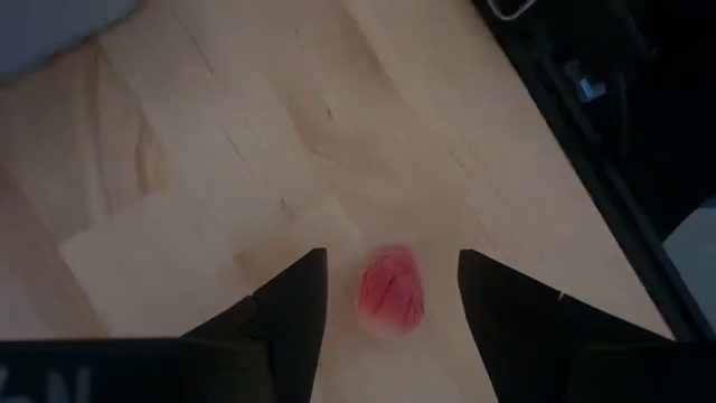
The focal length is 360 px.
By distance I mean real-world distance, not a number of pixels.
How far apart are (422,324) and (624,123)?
5.37 inches

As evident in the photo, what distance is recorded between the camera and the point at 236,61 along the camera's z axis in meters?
0.148

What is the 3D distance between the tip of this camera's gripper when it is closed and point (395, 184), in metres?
0.053

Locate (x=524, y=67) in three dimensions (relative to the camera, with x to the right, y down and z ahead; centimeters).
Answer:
(7.5, -6.3, 16.5)

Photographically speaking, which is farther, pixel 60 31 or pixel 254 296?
pixel 60 31

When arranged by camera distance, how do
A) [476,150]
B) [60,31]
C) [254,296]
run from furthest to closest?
[476,150] → [60,31] → [254,296]

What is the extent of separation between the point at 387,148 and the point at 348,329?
0.251ft

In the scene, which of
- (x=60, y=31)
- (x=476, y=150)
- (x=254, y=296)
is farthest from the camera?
(x=476, y=150)

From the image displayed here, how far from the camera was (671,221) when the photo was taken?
0.178 meters

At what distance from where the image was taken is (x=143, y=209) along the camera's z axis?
0.440ft

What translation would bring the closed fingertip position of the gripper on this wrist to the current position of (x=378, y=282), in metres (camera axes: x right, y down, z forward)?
(-0.003, 0.011, 0.032)

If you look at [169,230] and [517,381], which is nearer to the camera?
[517,381]

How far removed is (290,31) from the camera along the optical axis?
0.506ft

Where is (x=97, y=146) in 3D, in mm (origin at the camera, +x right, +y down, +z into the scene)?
(-98, -22, 134)

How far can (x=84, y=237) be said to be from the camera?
12.9 cm

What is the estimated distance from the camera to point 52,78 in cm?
13.3

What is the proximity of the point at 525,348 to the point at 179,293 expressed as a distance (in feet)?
0.385

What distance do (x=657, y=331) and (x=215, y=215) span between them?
0.209 meters

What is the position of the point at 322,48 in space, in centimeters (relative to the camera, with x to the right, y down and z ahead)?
(-1.6, -6.8, 15.6)

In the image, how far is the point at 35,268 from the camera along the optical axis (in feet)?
0.410

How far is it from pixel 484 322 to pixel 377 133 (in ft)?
0.304

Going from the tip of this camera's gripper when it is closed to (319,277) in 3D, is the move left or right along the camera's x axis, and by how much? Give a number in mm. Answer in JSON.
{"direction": "left", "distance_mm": 20}

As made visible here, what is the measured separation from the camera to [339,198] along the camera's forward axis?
5.85 inches

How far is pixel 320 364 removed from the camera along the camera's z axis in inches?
5.52

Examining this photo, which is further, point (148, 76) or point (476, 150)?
point (476, 150)

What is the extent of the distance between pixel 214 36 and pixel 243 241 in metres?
0.085

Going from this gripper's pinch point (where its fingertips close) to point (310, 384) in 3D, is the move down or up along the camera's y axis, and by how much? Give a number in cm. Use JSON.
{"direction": "down", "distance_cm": 2.4}
